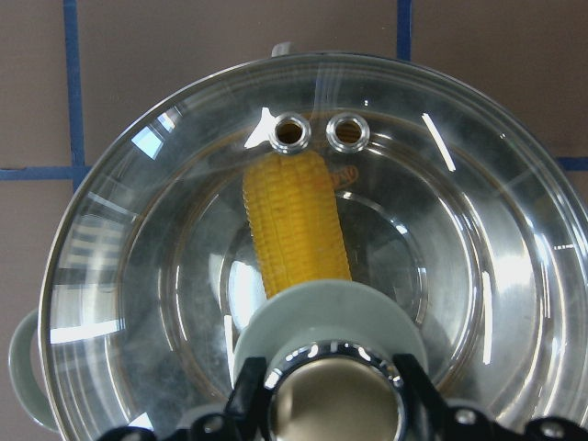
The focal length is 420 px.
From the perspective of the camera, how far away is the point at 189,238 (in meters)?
0.242

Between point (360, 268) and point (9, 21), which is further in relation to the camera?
point (9, 21)

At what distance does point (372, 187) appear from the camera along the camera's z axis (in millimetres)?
255

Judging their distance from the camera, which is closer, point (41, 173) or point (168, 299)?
point (168, 299)

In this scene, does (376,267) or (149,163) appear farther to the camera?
(376,267)

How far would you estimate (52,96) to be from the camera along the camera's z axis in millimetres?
310

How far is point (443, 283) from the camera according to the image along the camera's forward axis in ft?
0.855

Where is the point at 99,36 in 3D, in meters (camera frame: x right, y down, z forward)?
(-0.144, -0.130, 0.304)

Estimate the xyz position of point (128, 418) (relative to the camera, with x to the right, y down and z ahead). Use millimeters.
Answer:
(-84, 99, 208)

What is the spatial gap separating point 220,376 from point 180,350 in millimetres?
30

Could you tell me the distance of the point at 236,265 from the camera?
268 millimetres

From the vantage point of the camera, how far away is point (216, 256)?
26.0 cm

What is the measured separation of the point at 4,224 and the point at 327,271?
0.260 meters

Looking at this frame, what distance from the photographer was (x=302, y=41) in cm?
29.9

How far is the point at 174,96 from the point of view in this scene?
0.182 m

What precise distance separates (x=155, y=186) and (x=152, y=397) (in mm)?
111

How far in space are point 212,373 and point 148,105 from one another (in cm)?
19.2

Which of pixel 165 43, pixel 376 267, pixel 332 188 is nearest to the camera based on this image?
pixel 332 188

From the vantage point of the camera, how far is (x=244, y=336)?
0.152m

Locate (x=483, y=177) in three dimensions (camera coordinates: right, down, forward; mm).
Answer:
(91, -20, 210)

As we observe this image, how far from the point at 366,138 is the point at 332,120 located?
2.0 centimetres

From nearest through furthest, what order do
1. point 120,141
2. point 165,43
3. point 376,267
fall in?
1. point 120,141
2. point 376,267
3. point 165,43

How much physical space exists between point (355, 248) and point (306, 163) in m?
0.082
